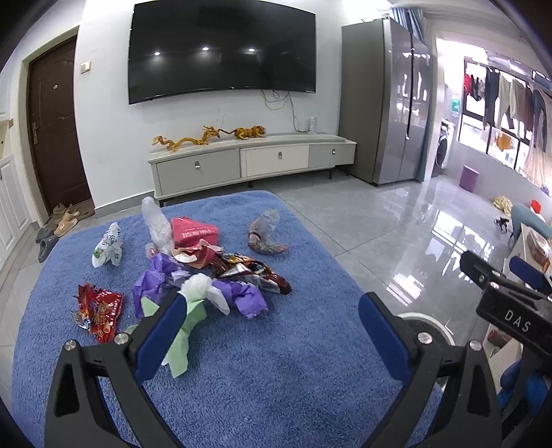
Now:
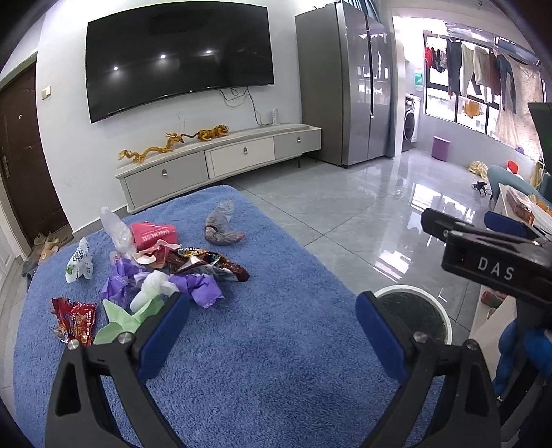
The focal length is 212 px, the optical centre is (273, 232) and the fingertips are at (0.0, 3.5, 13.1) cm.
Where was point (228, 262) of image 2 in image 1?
[274, 274]
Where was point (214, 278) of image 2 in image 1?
[259, 289]
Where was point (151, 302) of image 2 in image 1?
[196, 306]
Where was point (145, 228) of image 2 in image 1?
[186, 225]
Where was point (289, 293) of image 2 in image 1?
[328, 311]
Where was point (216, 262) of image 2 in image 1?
[260, 272]
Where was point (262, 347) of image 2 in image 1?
[300, 361]
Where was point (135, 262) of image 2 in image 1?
[173, 259]
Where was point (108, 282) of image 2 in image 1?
[143, 276]
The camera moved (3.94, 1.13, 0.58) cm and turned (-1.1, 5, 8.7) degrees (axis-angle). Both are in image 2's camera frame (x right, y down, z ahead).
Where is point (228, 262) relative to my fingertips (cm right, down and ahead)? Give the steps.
Match in image 1: (274, 274)
Lens distortion: small
With the camera's turn undone = (274, 274) rotated by (1.1, -5, -8.7) degrees = (262, 271)
Disparity in x = 262 − 228 = 34 px
Pixels from centre = 262 − 273 = -11 px
Depth = (focal length × move right − pixels from centre × move ahead) / disparity = (212 × 3.94 − (-11) × 0.58) / 34 = (835.28 − (-6.38)) / 34 = 841.66 / 34 = 24.8 cm
Right of the camera = (x − centre x) × depth / focal length = (228 − 273) × 24.8 / 212 = -5.3 cm
Down from the camera = (y − centre y) × depth / focal length = (262 − 232) × 24.8 / 212 = 3.5 cm
Offset = (right, down, depth) − fingertips = (-5.3, 3.5, 24.8) − (0.0, 3.5, 13.1) = (-5.3, 0.0, 11.7) cm
Is that point where the fingertips would close? no
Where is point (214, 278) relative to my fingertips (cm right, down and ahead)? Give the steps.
Match in image 1: (259, 289)
Lens distortion: too large to triangulate
Depth ≈ 22.4 cm
Right of the camera ≈ -6.5 cm
Down from the camera ≈ 5.2 cm
Offset = (right, down, depth) − fingertips = (-6.5, 5.2, 22.4) − (0.0, 3.5, 13.1) = (-6.5, 1.7, 9.3) cm
Is that point where the fingertips would close? no
